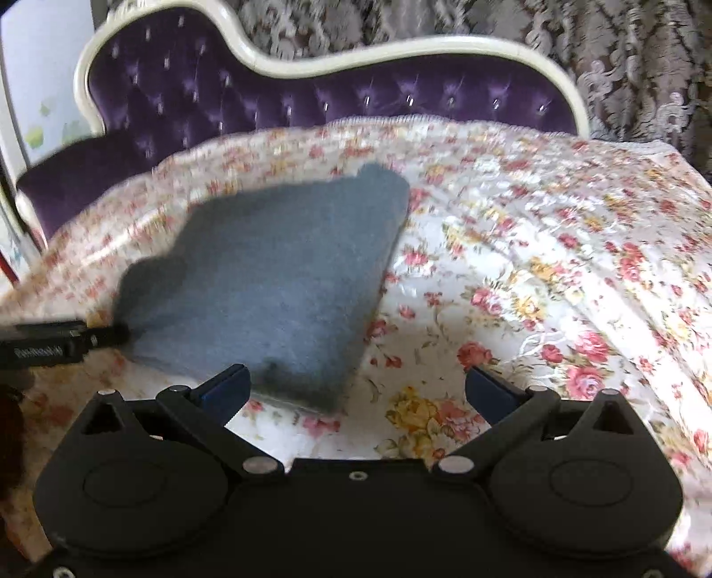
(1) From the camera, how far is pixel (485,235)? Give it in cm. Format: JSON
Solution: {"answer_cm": 28.3}
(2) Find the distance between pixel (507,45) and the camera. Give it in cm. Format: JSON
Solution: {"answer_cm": 49.5}
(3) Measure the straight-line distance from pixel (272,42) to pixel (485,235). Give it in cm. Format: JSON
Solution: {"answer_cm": 72.5}
